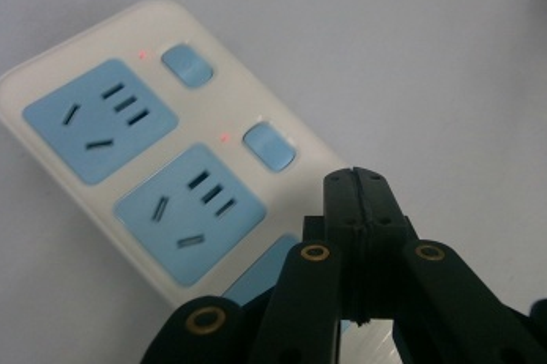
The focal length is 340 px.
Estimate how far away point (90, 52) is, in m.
0.115
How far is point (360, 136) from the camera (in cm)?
16.2
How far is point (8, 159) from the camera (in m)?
0.126
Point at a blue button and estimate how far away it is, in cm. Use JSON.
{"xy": [182, 60], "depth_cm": 12.2}
